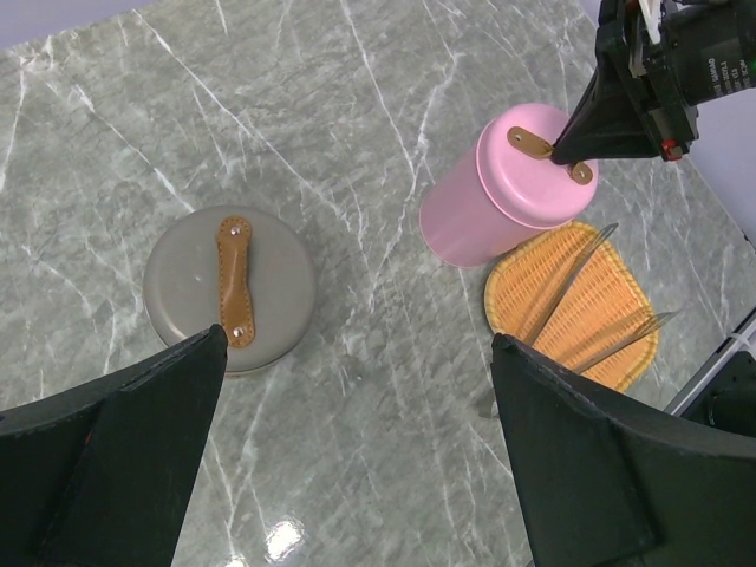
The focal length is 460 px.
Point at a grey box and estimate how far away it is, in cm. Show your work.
Pixel: (189, 284)
Edges: (152, 249), (309, 321)
Apparent size = √((309 − 152)² + (321 − 249)²) = 173 px
Actual size ≈ 10.4 cm
Depth = focal length × actual size ÷ apparent size = 460 × 10.4 ÷ 173 = 27.7 cm
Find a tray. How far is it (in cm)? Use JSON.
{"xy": [520, 278], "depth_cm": 52.0}
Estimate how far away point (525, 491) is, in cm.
11.5
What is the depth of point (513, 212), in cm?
38.4
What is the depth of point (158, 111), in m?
0.461
